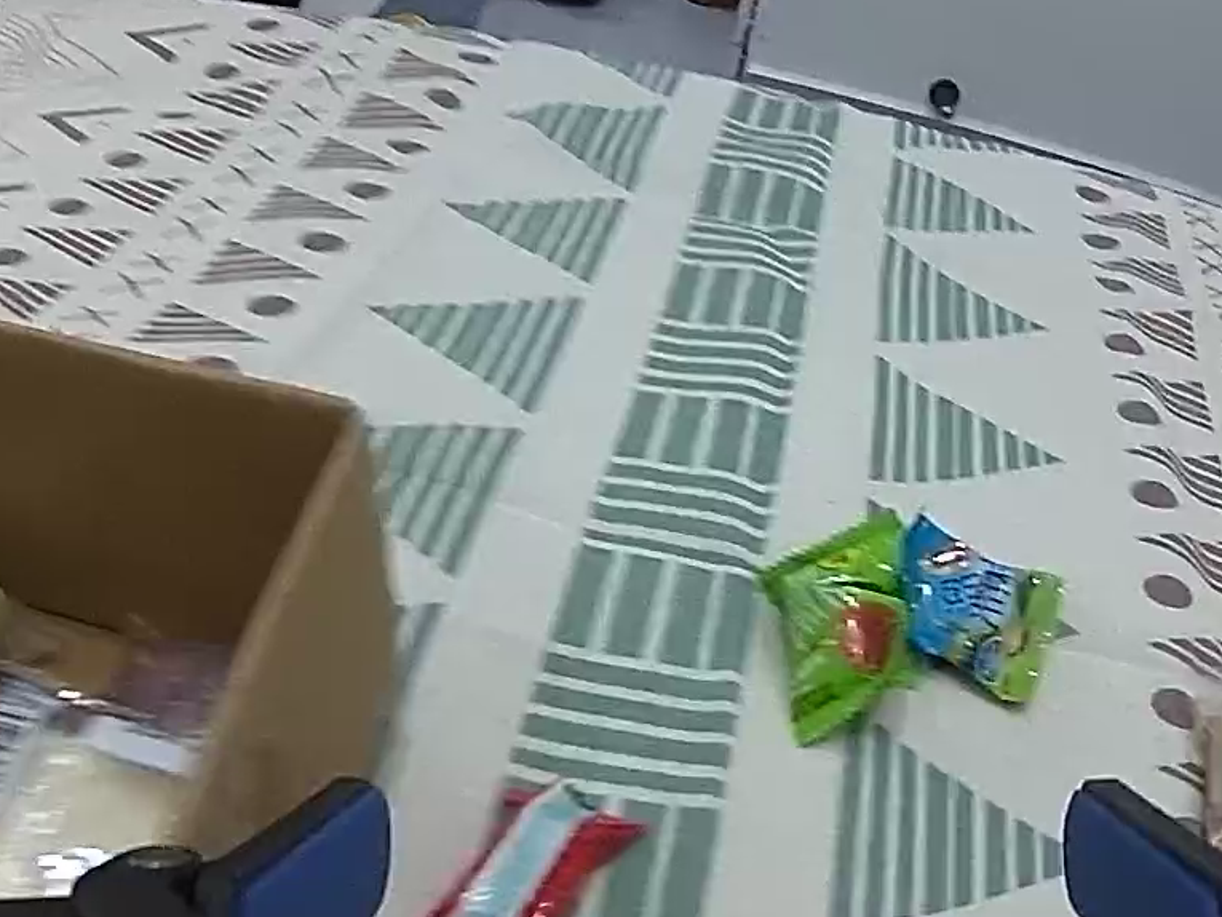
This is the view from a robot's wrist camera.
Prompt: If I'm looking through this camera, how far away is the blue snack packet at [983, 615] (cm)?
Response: 32.2 cm

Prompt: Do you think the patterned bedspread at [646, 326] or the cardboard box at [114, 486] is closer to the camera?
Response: The cardboard box

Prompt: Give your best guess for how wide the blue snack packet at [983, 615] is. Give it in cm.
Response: 3.3 cm

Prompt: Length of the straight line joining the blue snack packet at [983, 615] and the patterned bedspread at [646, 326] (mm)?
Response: 172 mm

